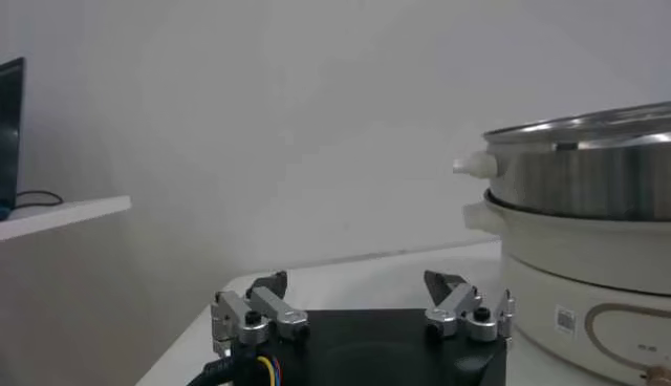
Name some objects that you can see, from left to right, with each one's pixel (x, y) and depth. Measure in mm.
white wall shelf: [22, 221]; 359 mm
white electric cooker: [579, 208]; 268 mm
stainless steel steamer pot: [613, 164]; 244 mm

